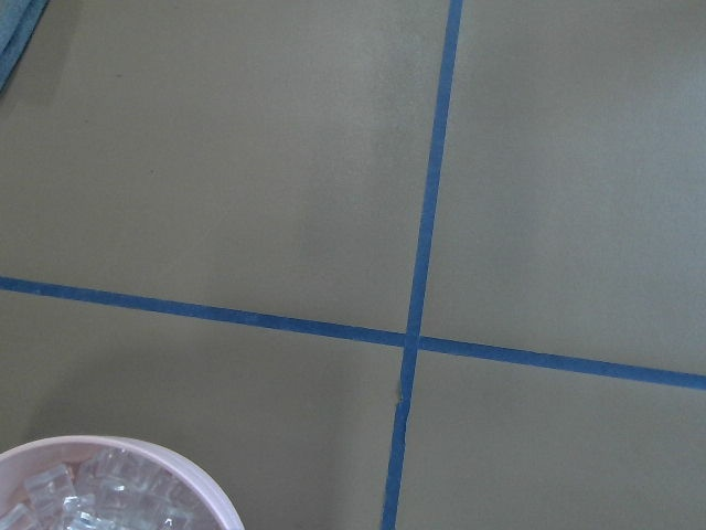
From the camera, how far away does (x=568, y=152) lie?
1.274 ft

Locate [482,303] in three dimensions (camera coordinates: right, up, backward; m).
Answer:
(0.094, -0.029, -0.376)

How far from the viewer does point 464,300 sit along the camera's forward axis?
37.7 cm

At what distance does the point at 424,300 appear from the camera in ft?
1.242

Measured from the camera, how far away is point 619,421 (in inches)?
14.19

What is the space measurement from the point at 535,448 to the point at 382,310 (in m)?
0.145

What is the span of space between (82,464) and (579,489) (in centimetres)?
33.9

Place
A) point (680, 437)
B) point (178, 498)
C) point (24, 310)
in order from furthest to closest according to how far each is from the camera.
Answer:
point (24, 310), point (680, 437), point (178, 498)

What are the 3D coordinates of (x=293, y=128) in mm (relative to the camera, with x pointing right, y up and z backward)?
(-48, 106, -402)

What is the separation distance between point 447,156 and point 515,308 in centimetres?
12.6

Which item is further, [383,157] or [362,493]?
[383,157]

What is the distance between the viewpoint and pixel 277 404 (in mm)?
373

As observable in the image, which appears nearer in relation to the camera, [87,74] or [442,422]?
[442,422]

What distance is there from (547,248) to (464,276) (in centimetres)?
6.5

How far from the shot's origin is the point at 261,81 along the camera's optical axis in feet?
1.341

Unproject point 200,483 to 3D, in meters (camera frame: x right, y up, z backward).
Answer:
(-0.087, -0.124, -0.289)

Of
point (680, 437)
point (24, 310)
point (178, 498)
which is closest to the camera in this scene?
point (178, 498)

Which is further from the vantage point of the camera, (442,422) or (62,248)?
(62,248)

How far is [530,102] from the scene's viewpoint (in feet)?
1.296

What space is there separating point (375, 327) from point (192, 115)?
22.2 centimetres

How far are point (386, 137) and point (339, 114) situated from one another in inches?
1.66

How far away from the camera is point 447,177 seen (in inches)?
15.36

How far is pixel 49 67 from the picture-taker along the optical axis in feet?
1.377
